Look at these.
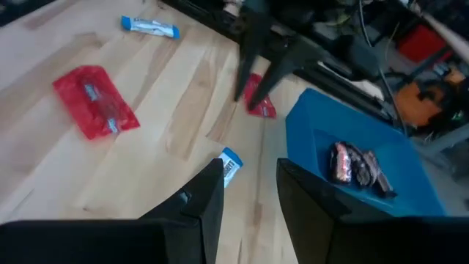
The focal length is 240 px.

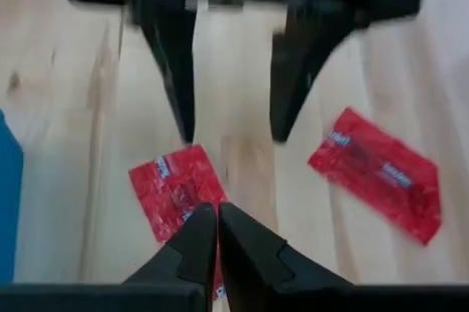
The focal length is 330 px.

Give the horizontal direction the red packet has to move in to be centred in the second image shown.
Left
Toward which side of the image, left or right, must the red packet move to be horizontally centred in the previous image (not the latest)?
Right
